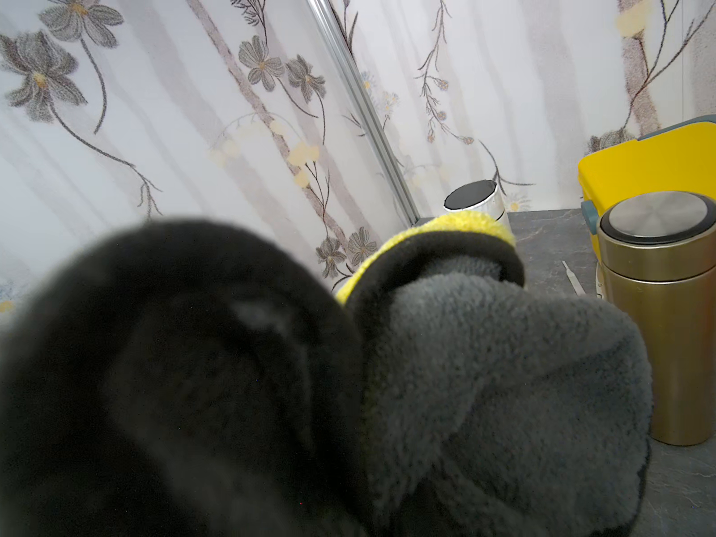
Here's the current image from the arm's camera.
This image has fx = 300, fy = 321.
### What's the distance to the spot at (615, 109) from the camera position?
Approximately 0.489 m.

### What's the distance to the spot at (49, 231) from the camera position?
Approximately 0.493 m.

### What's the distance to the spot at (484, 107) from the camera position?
Approximately 0.626 m.

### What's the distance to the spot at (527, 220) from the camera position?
Approximately 0.631 m.

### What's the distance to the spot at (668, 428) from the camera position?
Approximately 0.264 m.

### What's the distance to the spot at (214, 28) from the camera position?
Approximately 0.596 m.

